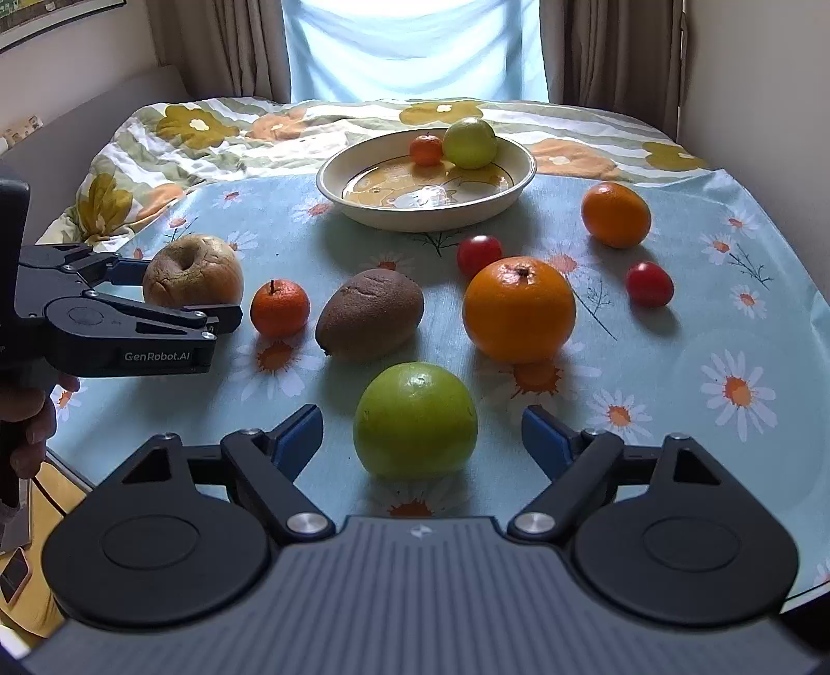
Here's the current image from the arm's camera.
### Which is closer to the camera if you compare the brown apple seen at 197,268 and the round green apple seen at 416,420?
the round green apple

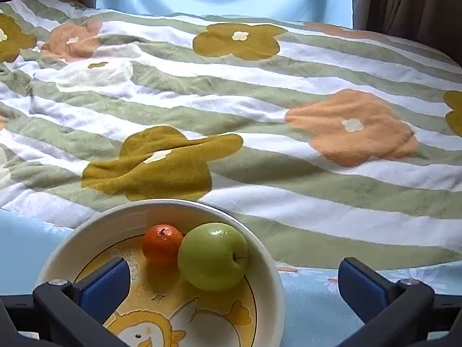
### Which is closer to the camera if you compare the cream ceramic bowl seen at 126,221 and the green apple seen at 213,255?
the green apple

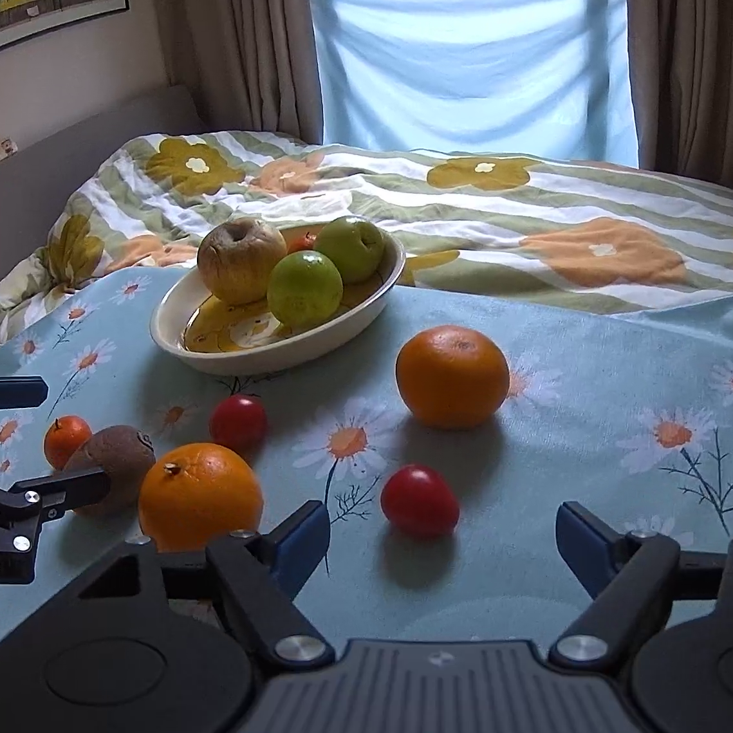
### Which is closer to the camera if you compare the orange seen at 453,376 and the small red tomato seen at 417,501?
the small red tomato

